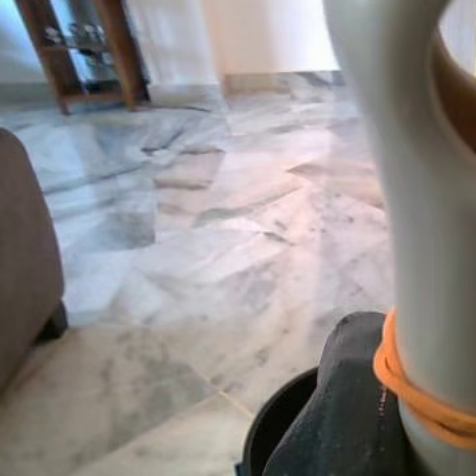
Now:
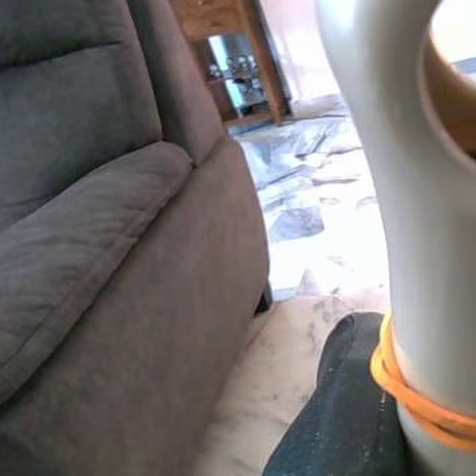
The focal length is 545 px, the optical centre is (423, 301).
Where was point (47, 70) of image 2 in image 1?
out of view
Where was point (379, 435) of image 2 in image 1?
on the gripper
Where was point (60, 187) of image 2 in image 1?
out of view
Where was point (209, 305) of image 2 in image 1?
out of view
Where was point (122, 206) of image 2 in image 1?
out of view
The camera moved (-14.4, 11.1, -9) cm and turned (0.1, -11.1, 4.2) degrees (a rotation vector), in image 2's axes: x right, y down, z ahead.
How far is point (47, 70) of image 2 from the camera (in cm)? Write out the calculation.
Match in image 1: out of view, so can't triangulate
Depth by eye ≈ 89.4 cm
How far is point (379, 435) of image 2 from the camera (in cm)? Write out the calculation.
Match in image 1: it moves with the camera, so can't triangulate
Depth by eye ≈ 6.6 cm
